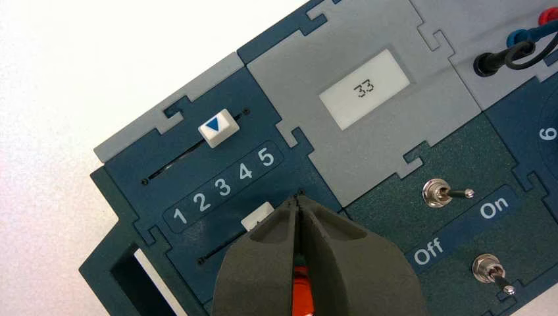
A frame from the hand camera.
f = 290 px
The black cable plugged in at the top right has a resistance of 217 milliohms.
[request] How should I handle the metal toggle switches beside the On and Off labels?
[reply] Flip each lever gently along its direction of travel, without pushing it sideways.
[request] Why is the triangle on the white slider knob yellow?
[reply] It's actually blue.
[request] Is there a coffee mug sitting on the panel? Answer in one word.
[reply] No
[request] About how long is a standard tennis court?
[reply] About 23.8 metres (78 feet)
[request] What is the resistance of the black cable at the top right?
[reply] The black cable has a resistance of 217 milliohms.
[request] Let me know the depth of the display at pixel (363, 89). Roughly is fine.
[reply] Approx. 16 cm.
